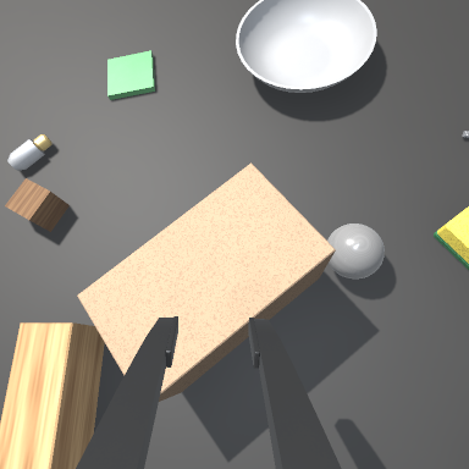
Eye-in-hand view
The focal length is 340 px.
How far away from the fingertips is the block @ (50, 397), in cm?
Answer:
About 14.0 cm
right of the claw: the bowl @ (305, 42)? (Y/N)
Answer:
Y
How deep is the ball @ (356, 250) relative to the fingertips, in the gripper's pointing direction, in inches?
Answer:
About 3.1 in
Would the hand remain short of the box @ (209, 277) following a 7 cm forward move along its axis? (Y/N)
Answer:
N
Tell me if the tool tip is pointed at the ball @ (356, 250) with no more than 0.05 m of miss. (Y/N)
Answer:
N
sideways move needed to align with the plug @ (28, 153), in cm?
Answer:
Left by 18.8 cm
